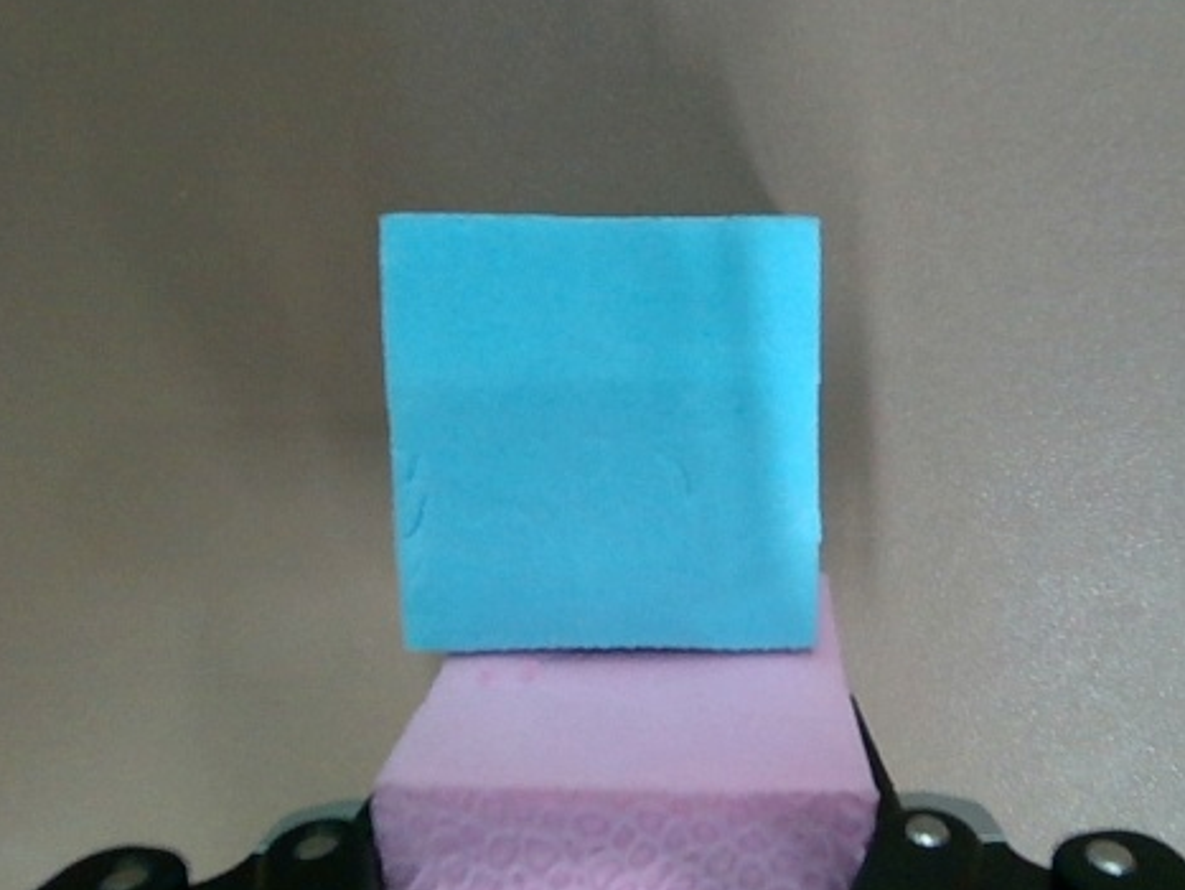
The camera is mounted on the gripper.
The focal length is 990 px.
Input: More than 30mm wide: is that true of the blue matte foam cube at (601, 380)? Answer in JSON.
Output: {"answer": true}
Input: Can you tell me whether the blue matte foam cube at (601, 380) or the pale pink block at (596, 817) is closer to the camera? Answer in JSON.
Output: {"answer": "pale pink block"}
